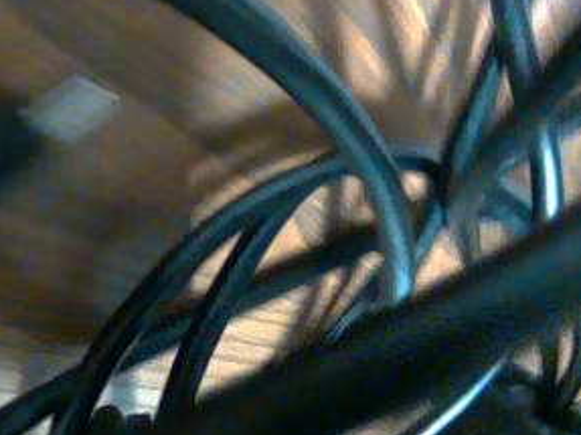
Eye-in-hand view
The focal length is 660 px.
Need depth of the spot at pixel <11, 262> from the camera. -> 3.2 inches or so.
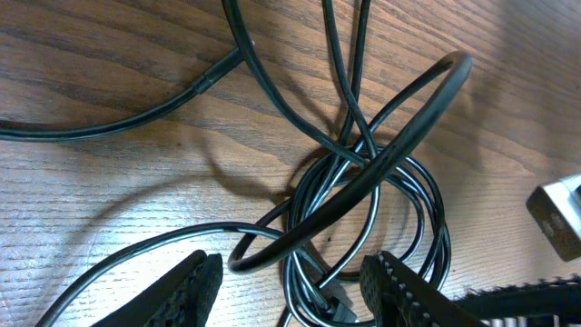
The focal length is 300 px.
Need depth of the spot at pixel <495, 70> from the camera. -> 9.0 inches or so.
